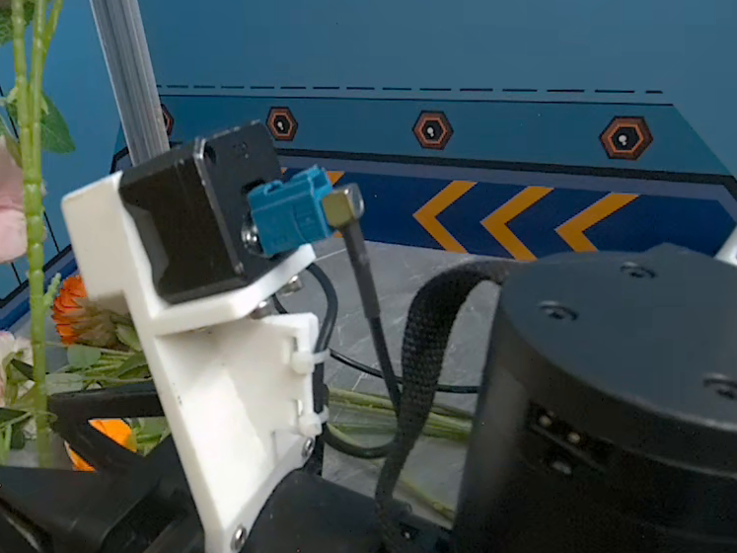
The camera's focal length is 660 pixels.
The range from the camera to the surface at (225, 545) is 15.8 centimetres.
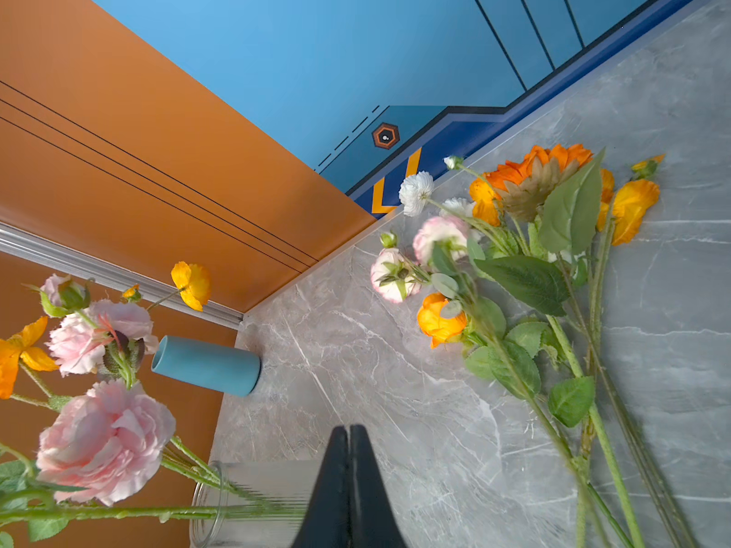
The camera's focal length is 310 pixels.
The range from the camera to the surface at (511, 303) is 36.8 centimetres.
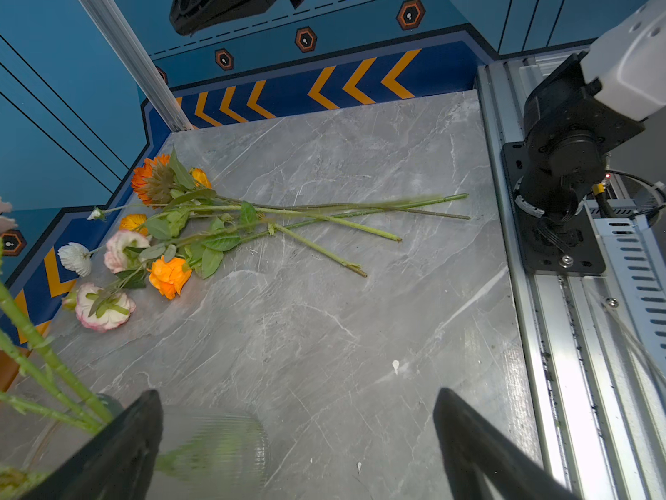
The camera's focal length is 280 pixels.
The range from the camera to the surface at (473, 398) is 30.0 centimetres.
